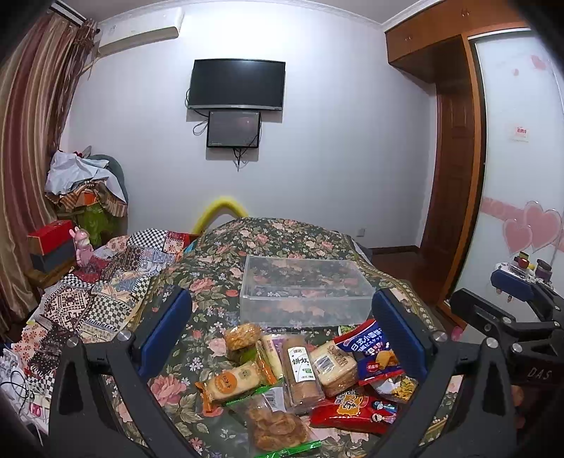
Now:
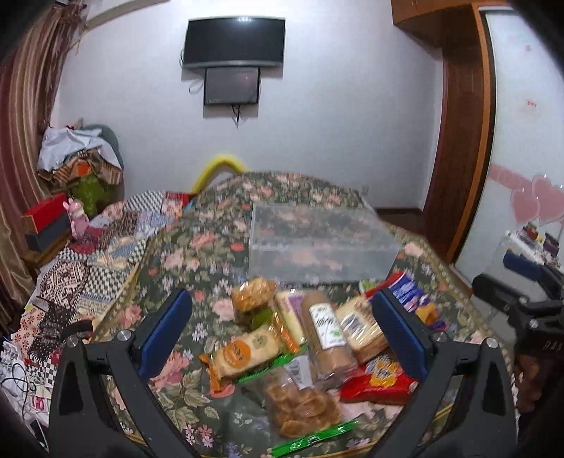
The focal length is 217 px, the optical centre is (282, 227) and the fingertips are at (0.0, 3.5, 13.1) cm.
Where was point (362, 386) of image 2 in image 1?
[329, 414]
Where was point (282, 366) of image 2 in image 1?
[261, 394]
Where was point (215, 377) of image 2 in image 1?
[207, 400]
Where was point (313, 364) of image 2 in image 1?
[288, 394]
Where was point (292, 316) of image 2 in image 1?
[274, 355]
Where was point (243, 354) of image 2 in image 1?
[231, 383]
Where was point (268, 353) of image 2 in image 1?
[251, 383]
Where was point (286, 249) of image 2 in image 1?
[274, 298]
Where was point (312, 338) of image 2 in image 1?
[288, 373]
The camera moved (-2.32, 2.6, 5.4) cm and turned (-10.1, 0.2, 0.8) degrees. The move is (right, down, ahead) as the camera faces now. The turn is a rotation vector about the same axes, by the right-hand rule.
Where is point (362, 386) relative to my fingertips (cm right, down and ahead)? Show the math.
Same point in image 1: (329, 414)
Lens distortion: too large to triangulate
Depth ≈ 16.9 cm
Right of the camera ≈ 8.3 cm
Down from the camera ≈ 16.4 cm
From the fingertips = (right, down, depth) - fingertips = (8.3, 16.4, 16.9) - (0.0, 3.5, 13.1) = (8.3, 12.9, 3.8) cm
Between the fingers? no
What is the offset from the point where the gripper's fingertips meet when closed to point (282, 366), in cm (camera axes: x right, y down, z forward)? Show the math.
Same point in image 1: (261, 394)
Lens distortion: too large to triangulate
Depth ≈ 17.4 cm
Right of the camera ≈ 0.0 cm
Down from the camera ≈ 13.0 cm
From the fingertips = (right, down, depth) - fingertips = (0.0, 13.0, 17.4) - (0.0, 3.5, 13.1) = (0.0, 9.5, 4.3) cm
Between the fingers? no
